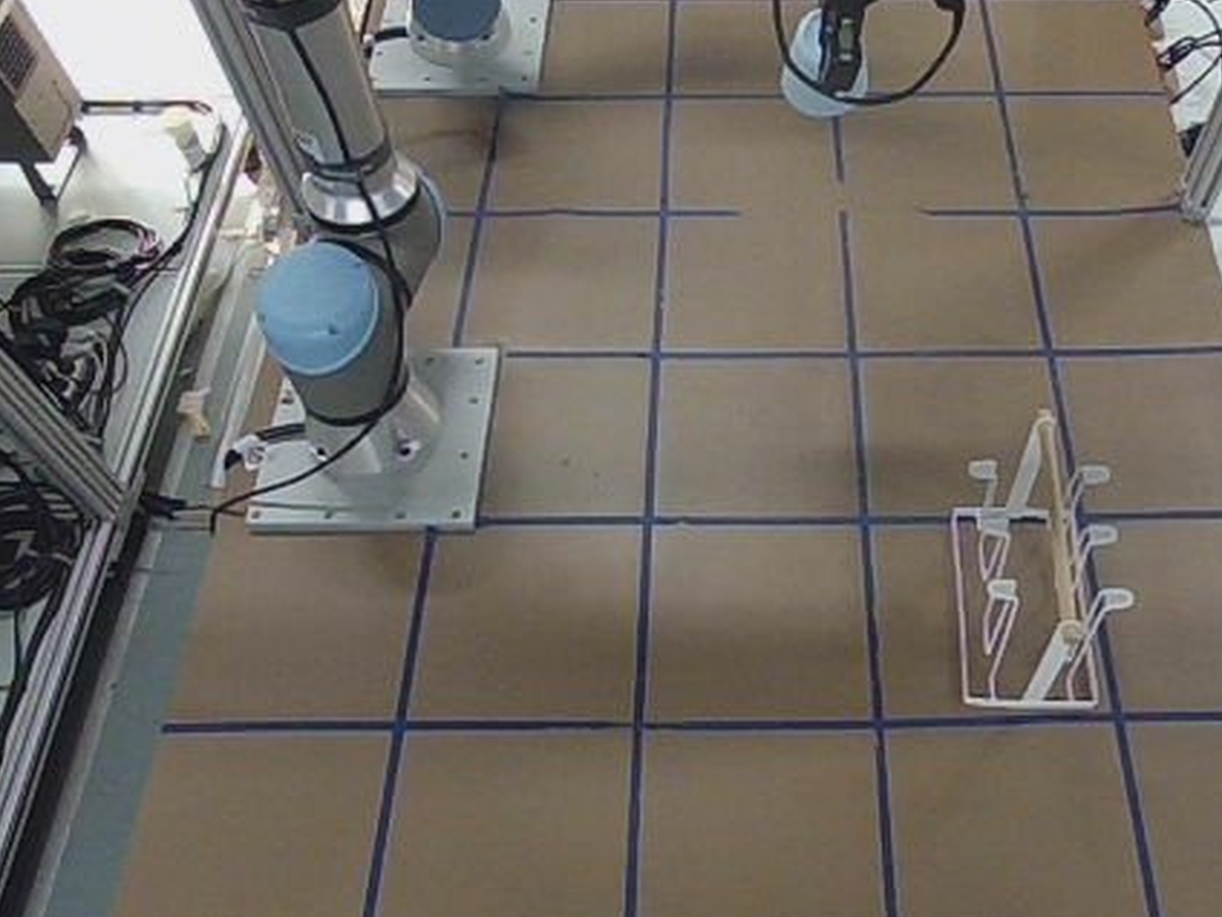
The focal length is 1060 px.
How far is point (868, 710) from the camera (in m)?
1.069
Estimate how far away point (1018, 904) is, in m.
0.977
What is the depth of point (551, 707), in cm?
107.5
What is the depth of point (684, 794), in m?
1.031
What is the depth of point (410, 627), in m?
1.120
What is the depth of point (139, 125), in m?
2.501
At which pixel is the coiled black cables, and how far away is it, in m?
(7, 549), 1.994 m
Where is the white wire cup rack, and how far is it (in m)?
(1027, 621), 1.117 m
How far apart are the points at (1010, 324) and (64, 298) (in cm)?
195.0
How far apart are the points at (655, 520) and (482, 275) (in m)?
0.440
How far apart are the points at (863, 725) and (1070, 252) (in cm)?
72.5
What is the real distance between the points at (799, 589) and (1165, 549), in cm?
40.1
